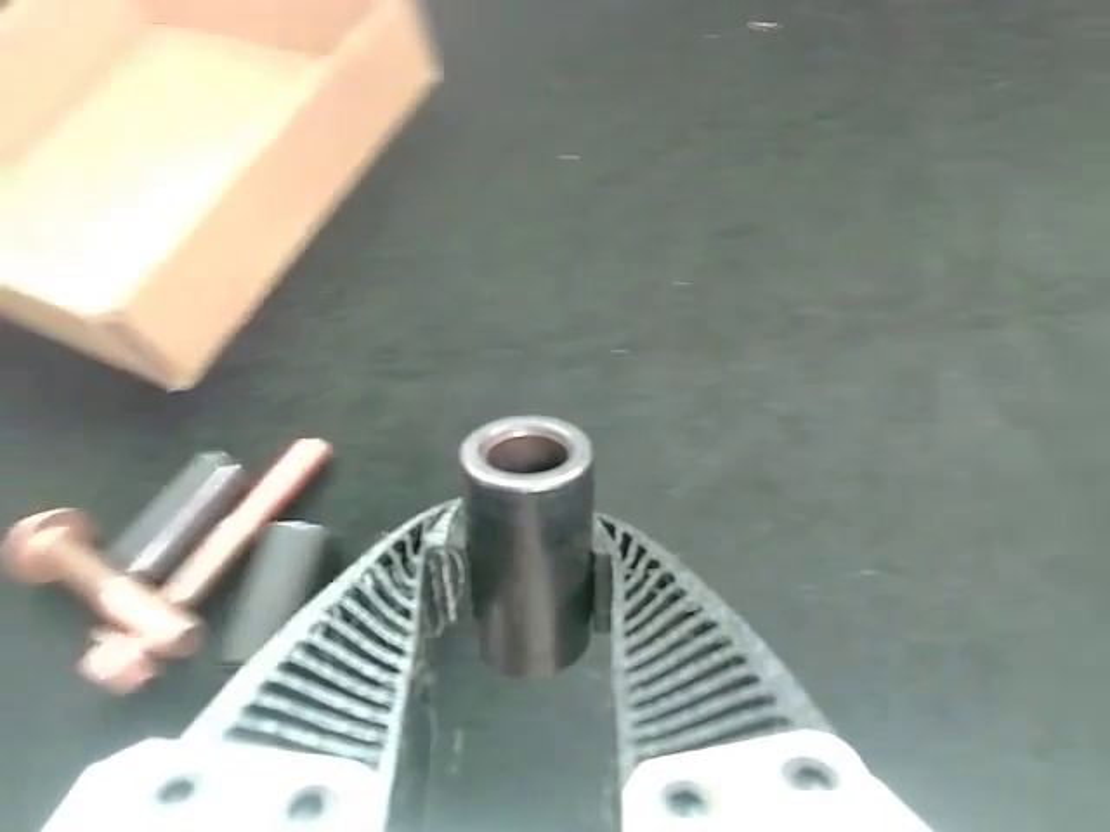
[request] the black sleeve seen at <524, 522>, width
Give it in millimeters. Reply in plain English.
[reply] The black sleeve seen at <524, 522> is roughly 18 mm across.
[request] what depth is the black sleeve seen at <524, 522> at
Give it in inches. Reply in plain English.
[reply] Measured from the camera, the black sleeve seen at <524, 522> is 4.2 in away.
